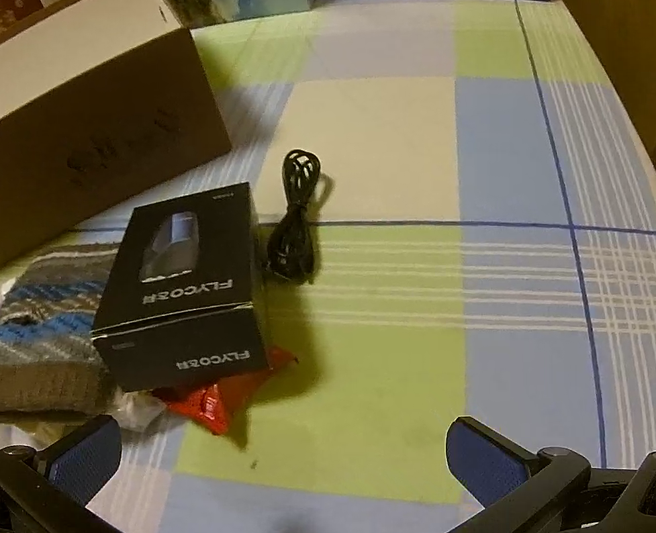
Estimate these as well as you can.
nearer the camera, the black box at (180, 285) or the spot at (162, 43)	black box at (180, 285)
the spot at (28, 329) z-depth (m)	0.249
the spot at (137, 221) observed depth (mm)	294
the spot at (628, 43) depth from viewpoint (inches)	25.0
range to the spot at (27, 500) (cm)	6.4
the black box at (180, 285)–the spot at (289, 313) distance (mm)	86
